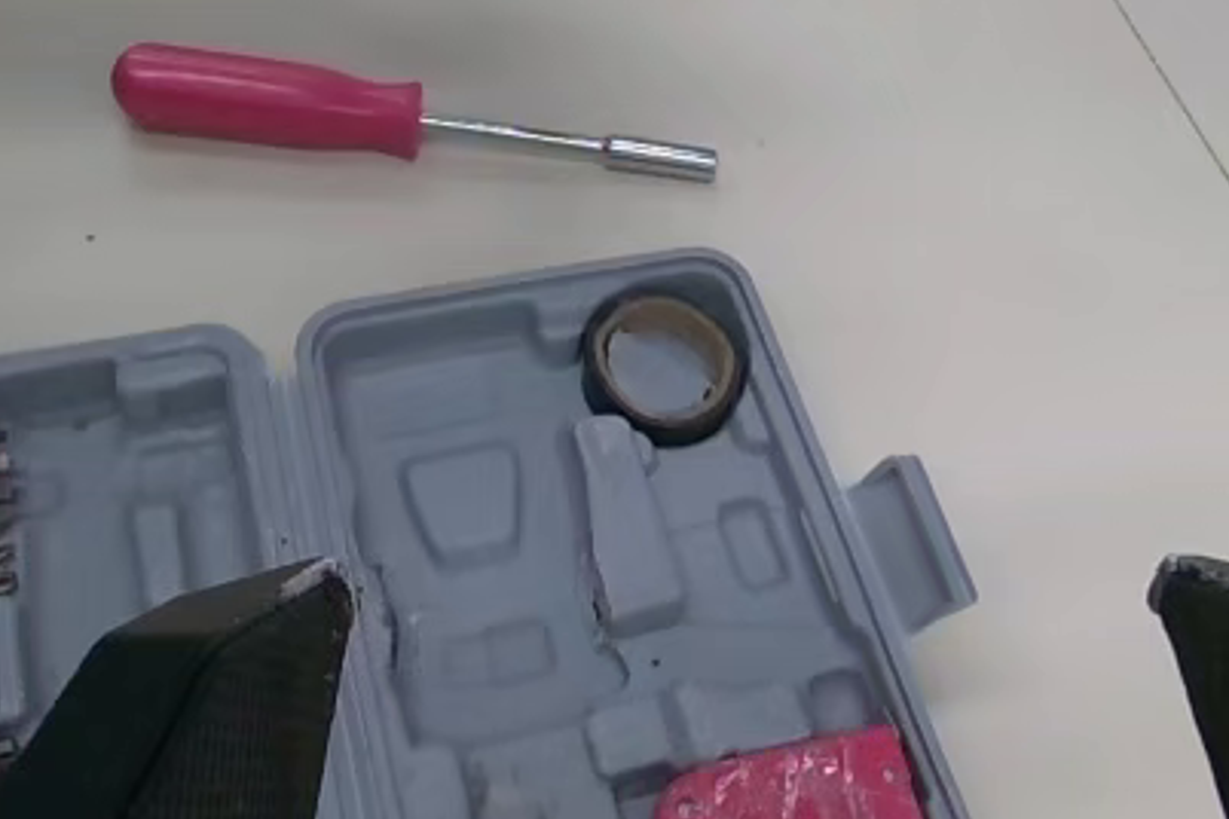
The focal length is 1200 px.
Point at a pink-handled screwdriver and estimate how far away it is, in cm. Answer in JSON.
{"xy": [172, 90], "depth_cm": 32.4}
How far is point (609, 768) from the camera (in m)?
0.258
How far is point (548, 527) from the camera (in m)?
0.283
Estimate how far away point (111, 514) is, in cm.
27.4
